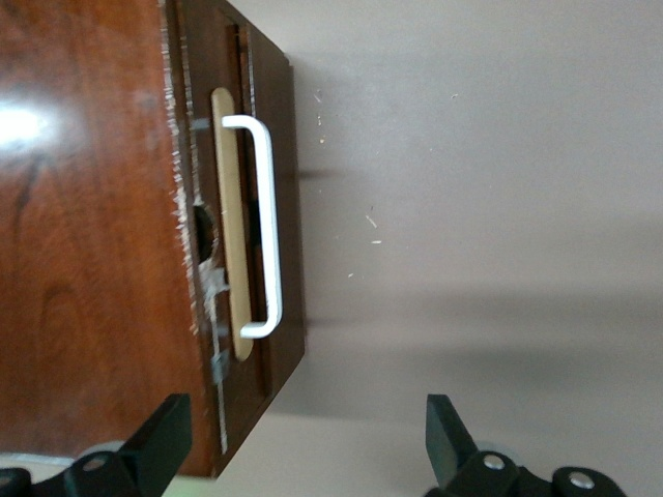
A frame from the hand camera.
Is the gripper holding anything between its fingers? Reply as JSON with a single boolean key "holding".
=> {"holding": false}
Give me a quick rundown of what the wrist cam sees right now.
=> A brown wooden cabinet or box fills the left side, with a pull mounted on its narrow face. The right side is a mostly bare, pale grey surface with a few small specks on it. Two black gripper fingers show along the bottom edge.
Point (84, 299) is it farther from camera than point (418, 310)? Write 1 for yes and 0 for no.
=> 0
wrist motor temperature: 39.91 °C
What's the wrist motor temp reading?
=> 39.91 °C
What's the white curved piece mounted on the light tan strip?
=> It's a pull handle on the wooden unit.
